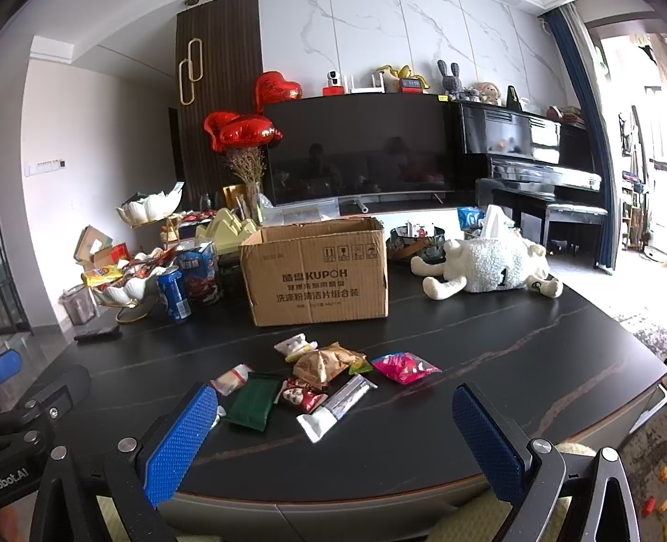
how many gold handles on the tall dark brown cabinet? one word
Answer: Two
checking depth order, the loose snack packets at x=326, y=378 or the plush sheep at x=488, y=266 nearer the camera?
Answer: the loose snack packets
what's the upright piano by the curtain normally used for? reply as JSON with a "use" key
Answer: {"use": "playing music"}
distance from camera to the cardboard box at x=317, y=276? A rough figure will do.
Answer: approx. 453 mm
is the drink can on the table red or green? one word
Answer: Blue
